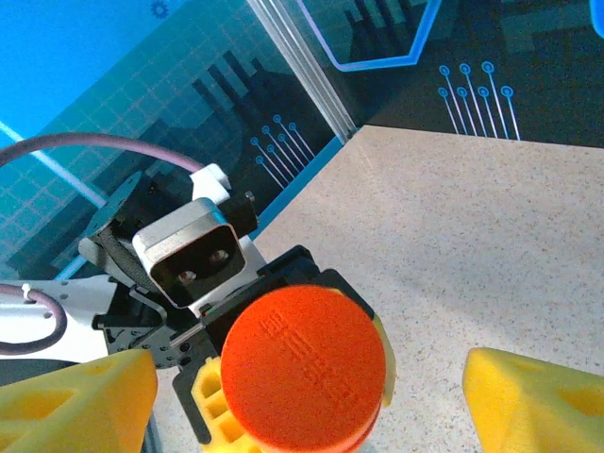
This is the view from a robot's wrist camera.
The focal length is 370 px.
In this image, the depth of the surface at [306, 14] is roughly 70.2 cm.
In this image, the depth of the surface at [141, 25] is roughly 64.9 cm.
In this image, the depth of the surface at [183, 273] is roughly 17.0 cm.
